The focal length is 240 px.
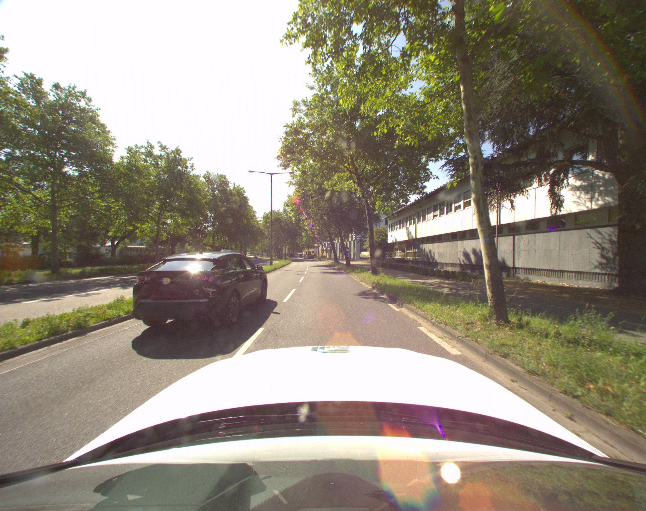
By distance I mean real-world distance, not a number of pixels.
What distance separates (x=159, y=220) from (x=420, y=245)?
110ft

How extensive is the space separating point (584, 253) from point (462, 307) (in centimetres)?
1165

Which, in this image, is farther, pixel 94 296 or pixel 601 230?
pixel 601 230

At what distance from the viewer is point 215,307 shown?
15.1ft

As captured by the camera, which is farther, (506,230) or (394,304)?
(506,230)

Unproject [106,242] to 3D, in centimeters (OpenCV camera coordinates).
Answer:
(-3712, -193, 4061)

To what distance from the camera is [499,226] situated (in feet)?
60.3

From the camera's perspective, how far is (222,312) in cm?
481

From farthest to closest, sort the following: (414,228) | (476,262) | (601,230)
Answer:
(414,228) → (476,262) → (601,230)

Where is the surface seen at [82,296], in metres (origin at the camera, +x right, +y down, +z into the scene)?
(-9.48, 1.60, 9.37)

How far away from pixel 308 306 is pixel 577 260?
585 inches

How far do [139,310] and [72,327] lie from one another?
2149 mm

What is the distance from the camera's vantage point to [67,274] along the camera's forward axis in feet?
53.9

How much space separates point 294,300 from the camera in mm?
8353

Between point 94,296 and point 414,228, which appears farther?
point 414,228

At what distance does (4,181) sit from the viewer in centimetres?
1626

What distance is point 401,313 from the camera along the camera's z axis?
6.55 meters

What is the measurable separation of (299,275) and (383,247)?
38.2m

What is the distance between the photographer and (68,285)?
514 inches

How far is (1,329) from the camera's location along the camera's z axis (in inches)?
182

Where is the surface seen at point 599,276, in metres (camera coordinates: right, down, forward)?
(13.26, 1.07, 11.80)

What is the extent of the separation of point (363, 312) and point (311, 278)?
31.5 ft

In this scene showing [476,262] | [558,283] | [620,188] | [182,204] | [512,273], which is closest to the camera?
[620,188]
